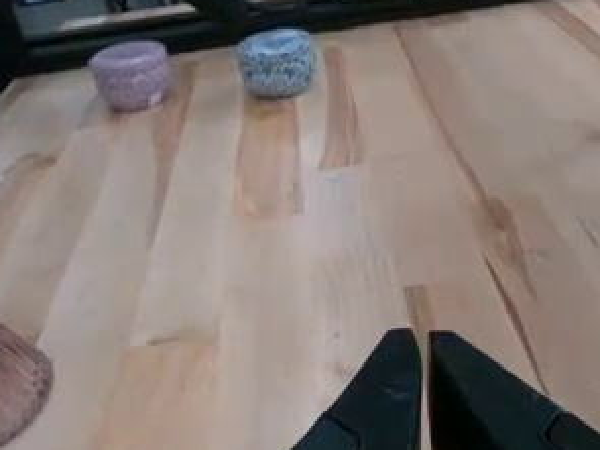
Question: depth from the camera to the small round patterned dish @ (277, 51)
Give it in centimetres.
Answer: Approx. 50.4 cm.

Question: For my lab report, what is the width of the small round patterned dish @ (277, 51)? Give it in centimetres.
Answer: Approx. 5.8 cm.

